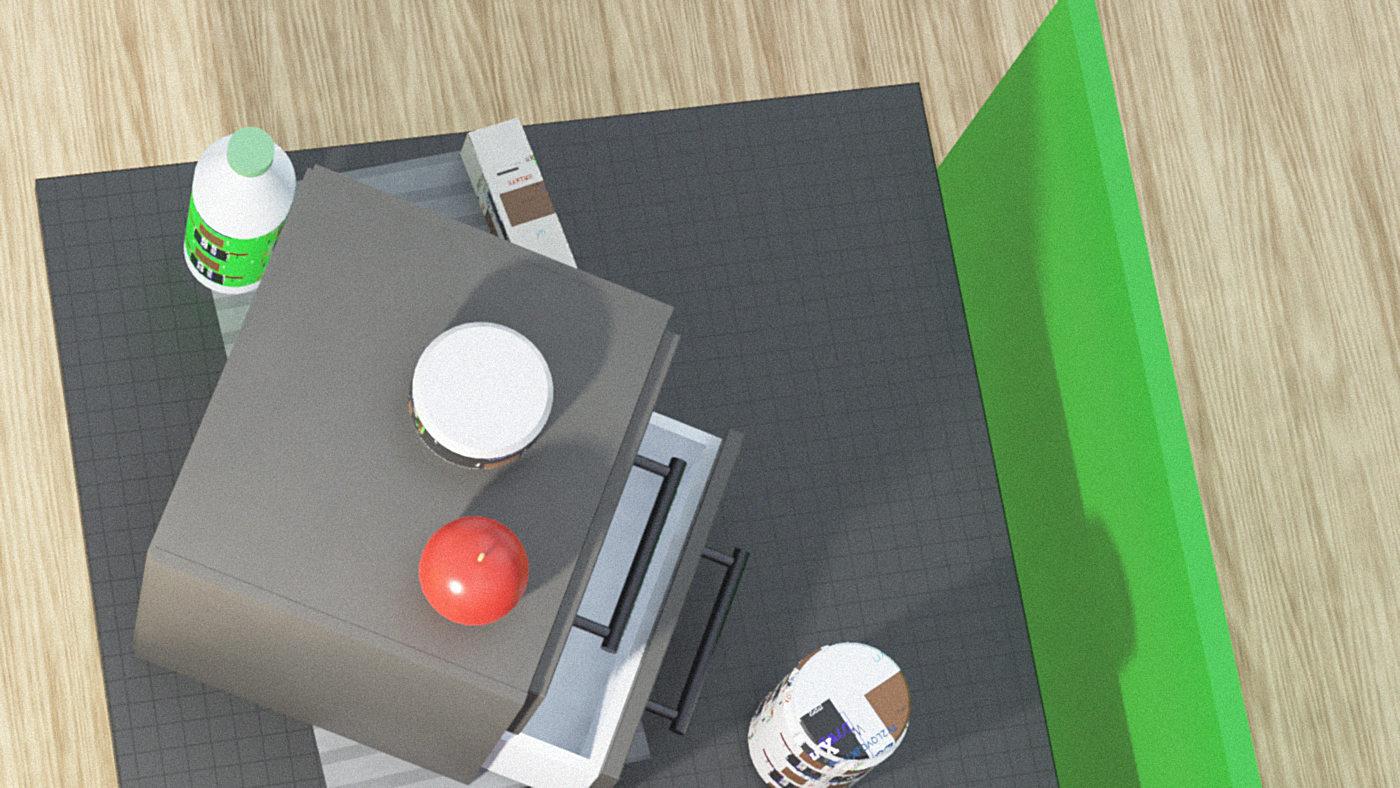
measured distance the bottle at <237, 210> to the jar at <830, 719>:
0.50 m
Euclidean distance point <643, 560> to the can at <480, 395>:
0.17 m
camera range to the can at <480, 395>:
2.30 m
line length point <193, 191> to point <339, 337>:
0.22 m
distance from camera to point <1143, 578>:
2.64 m
extra depth of point <1305, 311> over point <643, 560>:
1.02 m
